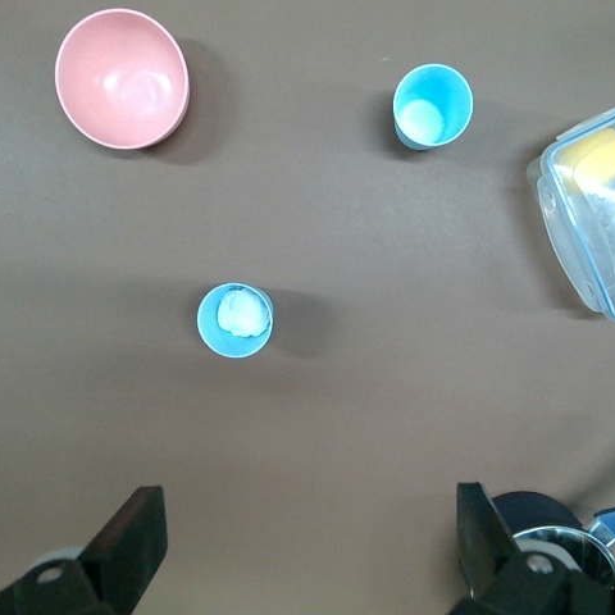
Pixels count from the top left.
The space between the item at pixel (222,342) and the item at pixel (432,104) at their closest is 8.4 in.
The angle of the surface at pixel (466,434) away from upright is 90°.
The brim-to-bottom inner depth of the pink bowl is 1.7 in.
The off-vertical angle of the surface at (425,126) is 86°.
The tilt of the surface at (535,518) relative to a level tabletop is 87°.
